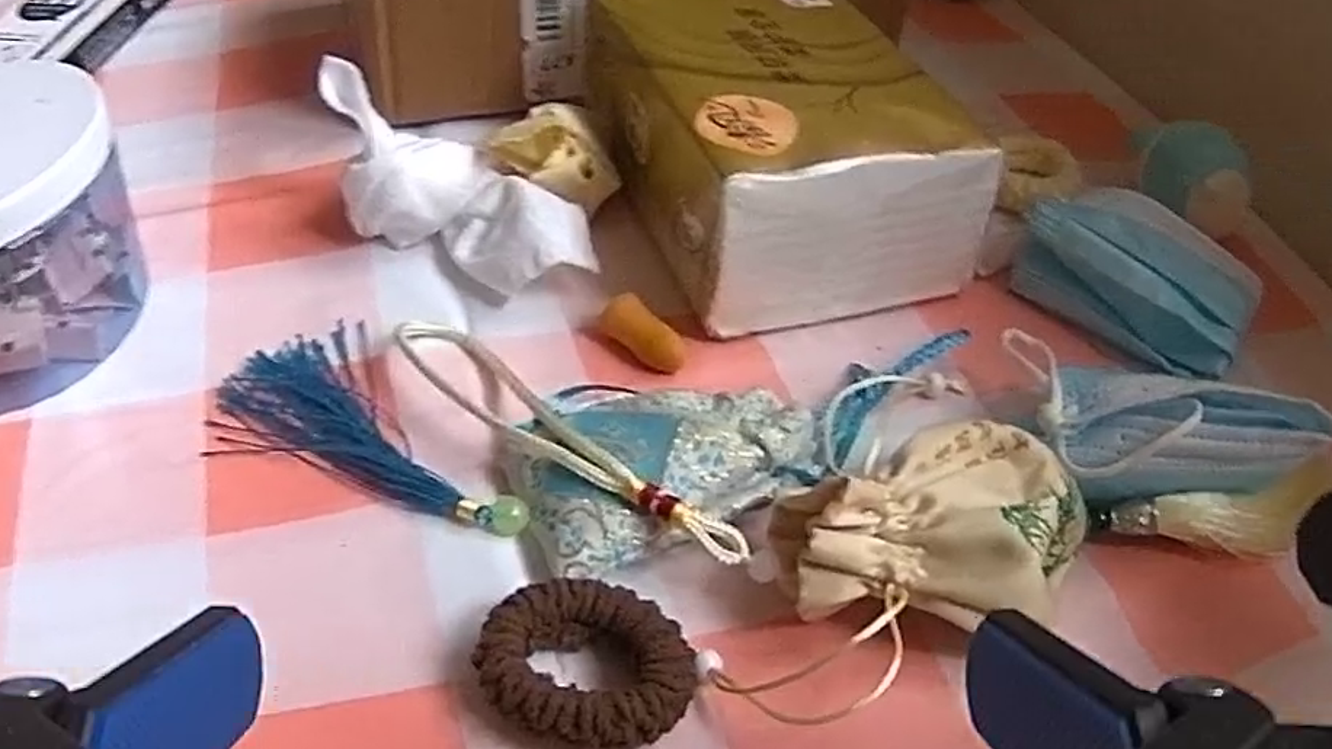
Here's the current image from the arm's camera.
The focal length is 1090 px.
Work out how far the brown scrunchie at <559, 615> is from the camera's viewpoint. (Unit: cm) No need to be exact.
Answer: The depth is 24 cm.
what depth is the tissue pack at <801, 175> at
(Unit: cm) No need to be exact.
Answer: I'd say 30 cm.
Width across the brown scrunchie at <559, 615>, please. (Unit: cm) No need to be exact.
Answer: Roughly 5 cm.
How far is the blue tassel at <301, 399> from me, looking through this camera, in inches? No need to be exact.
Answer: Estimated at 12 in.
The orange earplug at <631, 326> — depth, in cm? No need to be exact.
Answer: About 32 cm from the camera.
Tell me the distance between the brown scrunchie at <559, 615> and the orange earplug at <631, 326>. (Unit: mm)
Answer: Straight line: 104 mm.
